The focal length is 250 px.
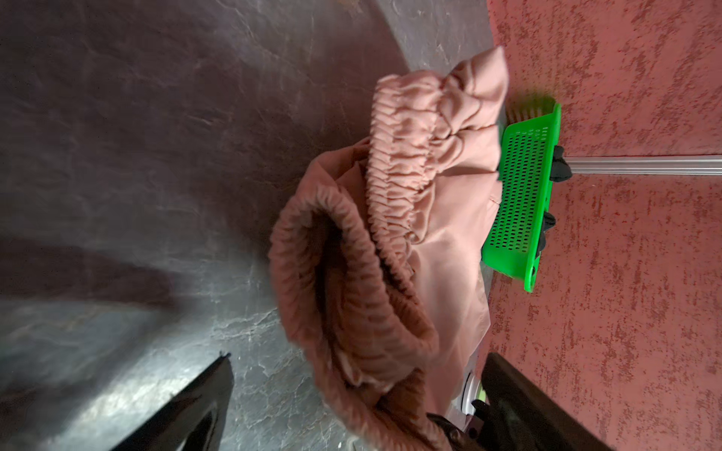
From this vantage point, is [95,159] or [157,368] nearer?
[95,159]

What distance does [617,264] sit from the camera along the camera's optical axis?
644 mm

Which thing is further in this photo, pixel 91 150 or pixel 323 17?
pixel 323 17

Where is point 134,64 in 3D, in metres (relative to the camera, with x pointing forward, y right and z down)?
(0.084, -0.074, -0.050)

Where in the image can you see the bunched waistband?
[352,297]

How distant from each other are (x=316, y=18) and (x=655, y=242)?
89.9cm

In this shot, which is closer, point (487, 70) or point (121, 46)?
point (121, 46)

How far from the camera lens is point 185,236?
0.103 m

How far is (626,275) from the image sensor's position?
2.069 ft

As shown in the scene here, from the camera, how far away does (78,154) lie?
0.252 ft

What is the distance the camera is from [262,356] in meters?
0.139

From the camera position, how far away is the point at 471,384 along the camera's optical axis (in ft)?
1.998

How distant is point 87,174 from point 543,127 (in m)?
0.660

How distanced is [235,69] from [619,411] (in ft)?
3.057

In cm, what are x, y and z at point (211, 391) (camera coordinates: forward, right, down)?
(8.1, -4.7, 5.0)

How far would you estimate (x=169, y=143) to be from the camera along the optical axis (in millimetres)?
94

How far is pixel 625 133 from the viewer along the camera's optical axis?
1.928 feet

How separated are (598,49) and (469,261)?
0.531 m
